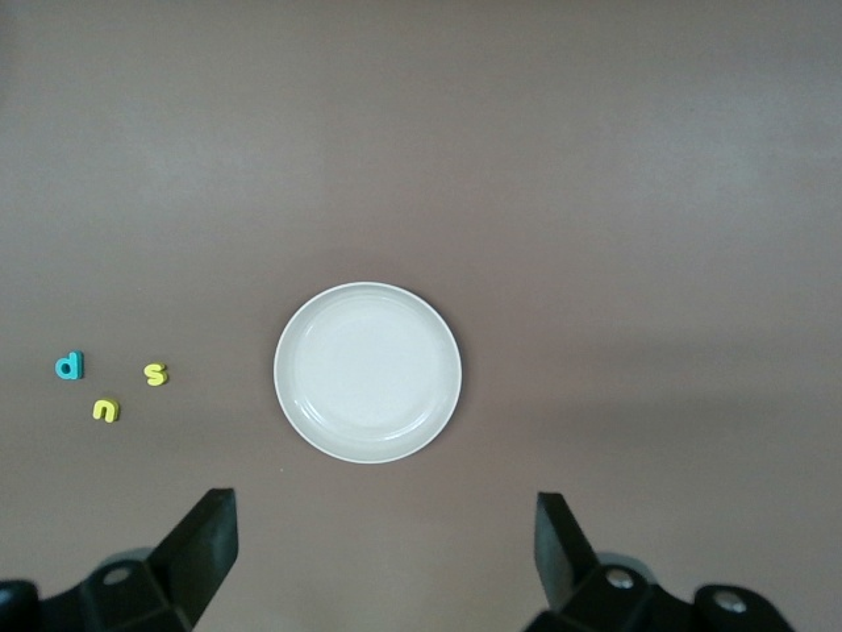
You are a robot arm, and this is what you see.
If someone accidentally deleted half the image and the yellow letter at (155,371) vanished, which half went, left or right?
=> left
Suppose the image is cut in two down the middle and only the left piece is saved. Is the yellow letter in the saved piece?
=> yes
